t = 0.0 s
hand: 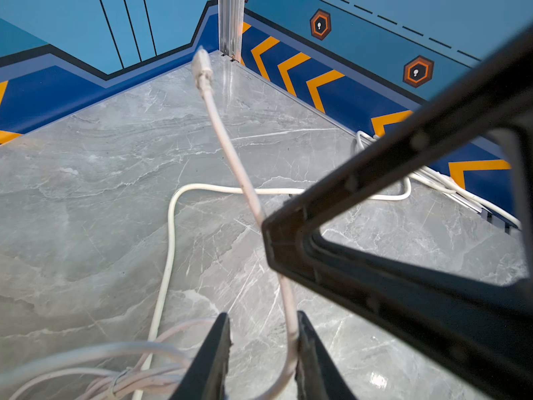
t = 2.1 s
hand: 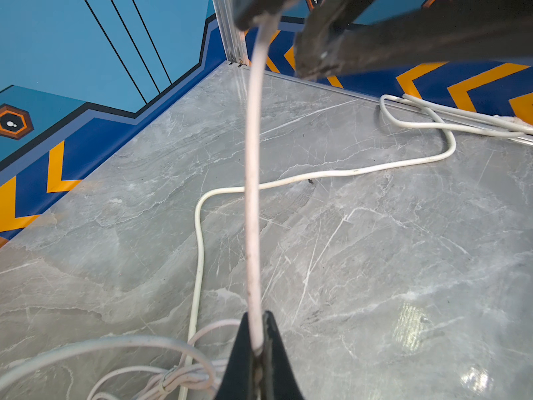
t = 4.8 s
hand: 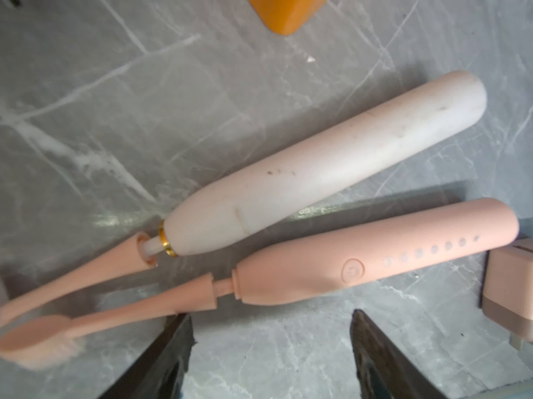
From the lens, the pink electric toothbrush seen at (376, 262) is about 96 mm away.
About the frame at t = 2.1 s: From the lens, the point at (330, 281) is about 251 mm away.
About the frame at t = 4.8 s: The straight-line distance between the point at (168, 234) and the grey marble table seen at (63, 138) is 51 mm.
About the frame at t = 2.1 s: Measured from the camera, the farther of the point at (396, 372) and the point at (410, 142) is the point at (410, 142).
